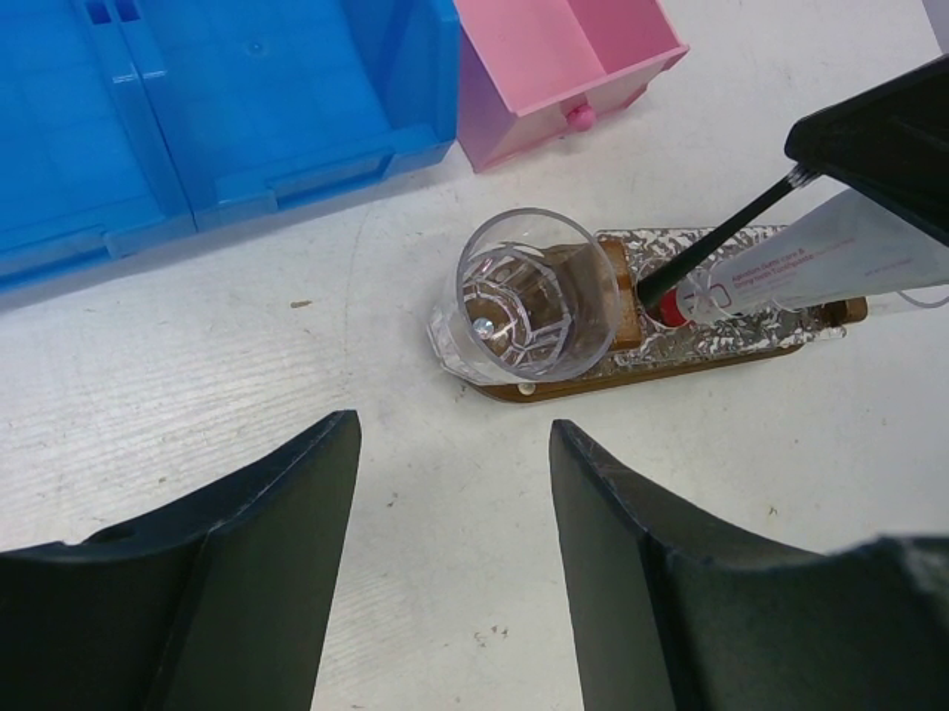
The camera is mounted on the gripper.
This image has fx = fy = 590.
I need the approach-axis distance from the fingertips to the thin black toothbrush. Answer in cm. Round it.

15 centimetres

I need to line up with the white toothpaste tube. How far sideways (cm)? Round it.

Right 18 centimetres

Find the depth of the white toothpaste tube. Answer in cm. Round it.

27 centimetres

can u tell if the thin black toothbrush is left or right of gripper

Right

